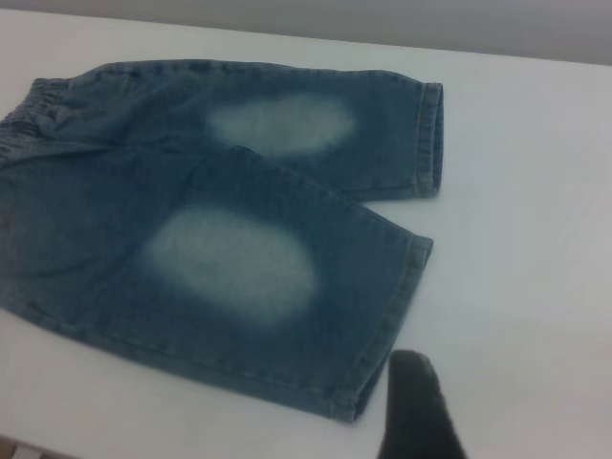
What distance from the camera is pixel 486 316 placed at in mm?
472

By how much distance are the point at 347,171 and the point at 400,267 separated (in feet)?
0.41

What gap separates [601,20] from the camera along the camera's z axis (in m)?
0.67

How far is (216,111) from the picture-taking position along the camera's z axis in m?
0.66

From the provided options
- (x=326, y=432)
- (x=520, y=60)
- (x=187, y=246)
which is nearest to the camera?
(x=326, y=432)

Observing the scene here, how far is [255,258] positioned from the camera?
52.1cm

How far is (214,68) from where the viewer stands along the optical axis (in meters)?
0.70

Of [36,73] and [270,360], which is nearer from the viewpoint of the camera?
[270,360]

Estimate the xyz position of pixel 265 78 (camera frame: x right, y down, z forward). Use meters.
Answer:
(-0.042, -0.183, 0.685)

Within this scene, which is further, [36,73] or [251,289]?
[36,73]

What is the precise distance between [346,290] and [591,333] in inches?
7.59

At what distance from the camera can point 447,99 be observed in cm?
64.6

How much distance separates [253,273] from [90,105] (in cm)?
31.9

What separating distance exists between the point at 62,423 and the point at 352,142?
1.219 feet

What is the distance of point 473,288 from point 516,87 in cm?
27.7

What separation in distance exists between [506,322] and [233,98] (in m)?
0.39

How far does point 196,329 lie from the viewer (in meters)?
0.48

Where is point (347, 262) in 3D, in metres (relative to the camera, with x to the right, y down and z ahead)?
(0.041, 0.024, 0.512)

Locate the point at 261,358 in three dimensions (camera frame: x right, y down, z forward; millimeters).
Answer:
(-31, 98, 461)

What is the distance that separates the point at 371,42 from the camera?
2.669 ft

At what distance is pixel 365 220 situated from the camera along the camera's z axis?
0.54 metres

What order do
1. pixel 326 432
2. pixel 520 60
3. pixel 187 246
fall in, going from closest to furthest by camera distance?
pixel 326 432
pixel 187 246
pixel 520 60

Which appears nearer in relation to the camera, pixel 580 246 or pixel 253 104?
pixel 580 246
